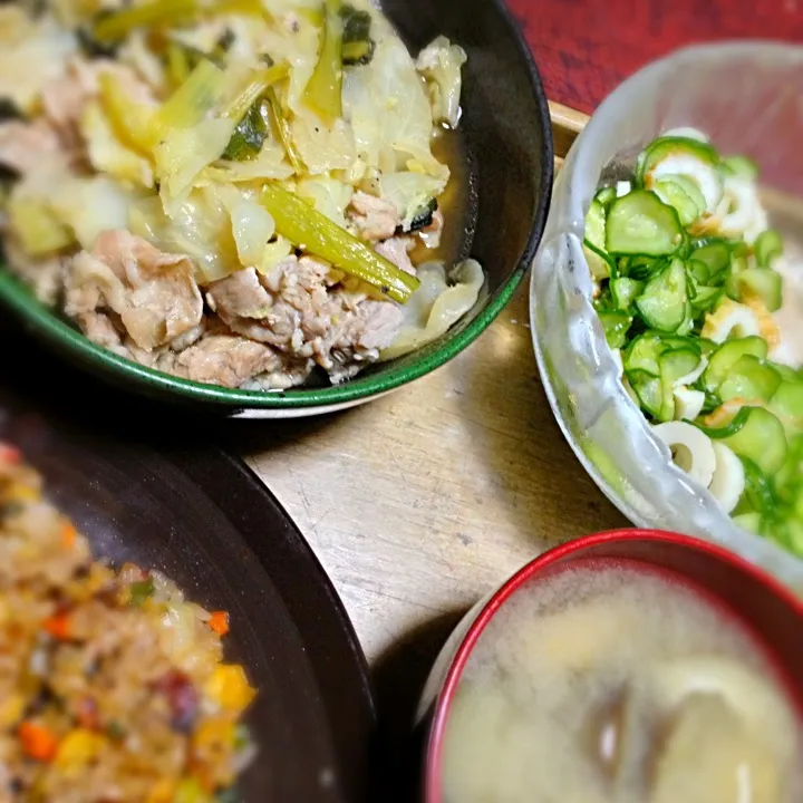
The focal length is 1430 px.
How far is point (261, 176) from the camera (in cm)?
39.4
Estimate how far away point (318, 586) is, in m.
0.387
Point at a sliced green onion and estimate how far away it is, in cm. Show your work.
Pixel: (335, 243)
Endpoints: (261, 194), (410, 294)
Apparent span = sqrt((410 - 261)**2 + (294 - 194)**2) = 179 px
Physical span ~ 5.0 cm
Distance = focal length * physical span / apparent span = 1430 * 5.0 / 179 = 39.9 cm
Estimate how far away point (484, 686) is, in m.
0.372
